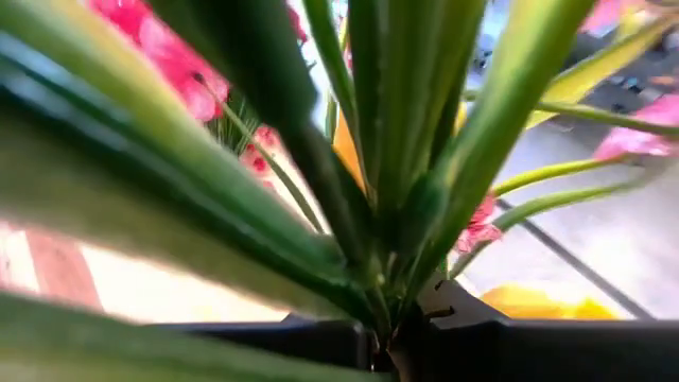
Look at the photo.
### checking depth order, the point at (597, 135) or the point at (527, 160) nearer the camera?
point at (527, 160)

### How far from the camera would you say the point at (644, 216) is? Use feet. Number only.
6.8

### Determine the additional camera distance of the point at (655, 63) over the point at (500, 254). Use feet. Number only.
2.5

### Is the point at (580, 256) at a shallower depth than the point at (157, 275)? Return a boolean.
False

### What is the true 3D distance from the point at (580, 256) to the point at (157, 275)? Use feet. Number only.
6.5

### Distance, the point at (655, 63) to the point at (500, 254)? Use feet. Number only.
6.8

